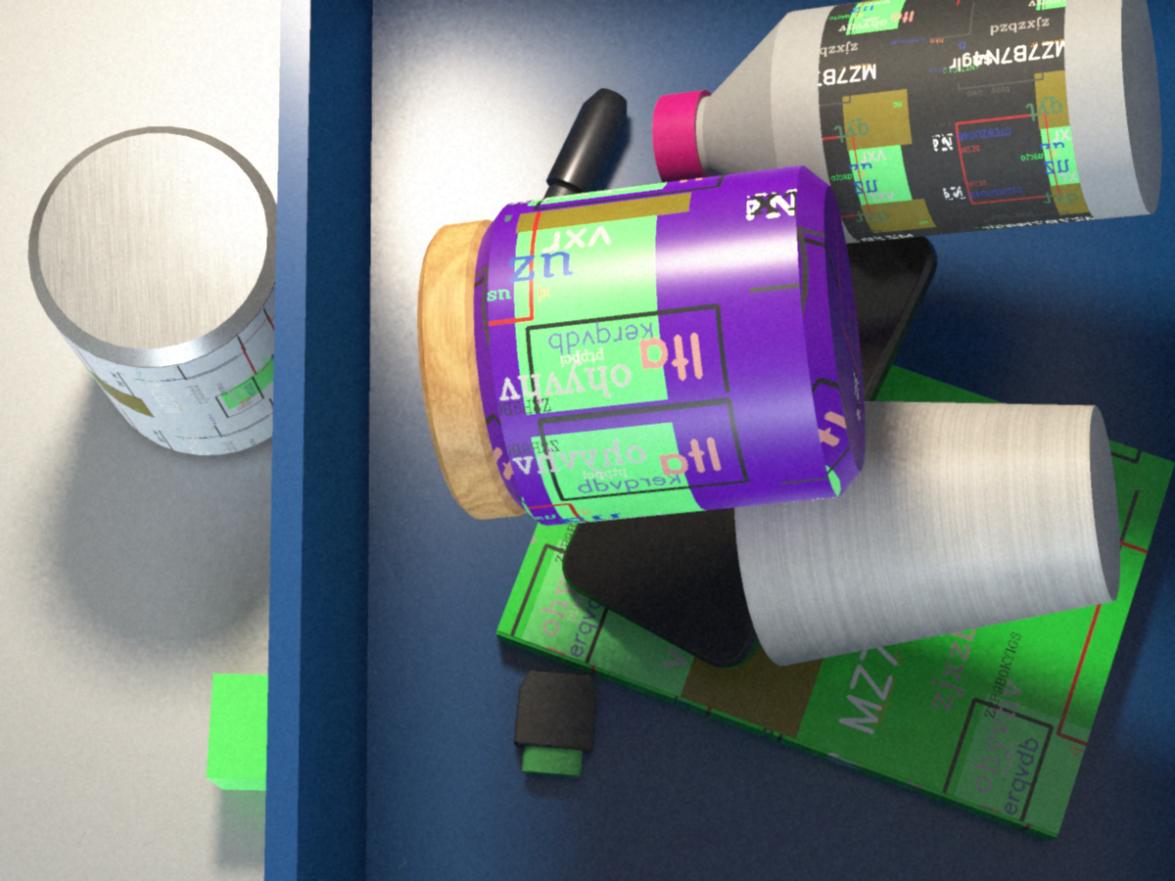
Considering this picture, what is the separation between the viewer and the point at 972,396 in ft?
2.492

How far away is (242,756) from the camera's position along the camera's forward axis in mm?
716

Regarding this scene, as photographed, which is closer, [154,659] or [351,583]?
[351,583]

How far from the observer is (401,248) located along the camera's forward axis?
2.586 feet

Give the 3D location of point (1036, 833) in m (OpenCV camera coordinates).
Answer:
(0.140, 0.122, 0.731)

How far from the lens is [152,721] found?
751mm

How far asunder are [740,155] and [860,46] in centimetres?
4.7

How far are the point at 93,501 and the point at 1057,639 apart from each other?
31.4cm

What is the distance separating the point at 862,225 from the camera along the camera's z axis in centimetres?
66.8

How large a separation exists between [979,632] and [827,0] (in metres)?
0.228

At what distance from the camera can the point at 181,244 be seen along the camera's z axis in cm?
67.6

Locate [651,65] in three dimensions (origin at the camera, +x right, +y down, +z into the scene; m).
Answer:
(0.022, -0.129, 0.804)

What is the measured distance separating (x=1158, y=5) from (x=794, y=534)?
0.286 meters

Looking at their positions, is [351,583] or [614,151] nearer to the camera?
[351,583]

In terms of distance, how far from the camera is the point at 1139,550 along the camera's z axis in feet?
2.448

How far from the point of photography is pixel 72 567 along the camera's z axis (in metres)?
0.764

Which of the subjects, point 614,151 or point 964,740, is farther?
point 614,151
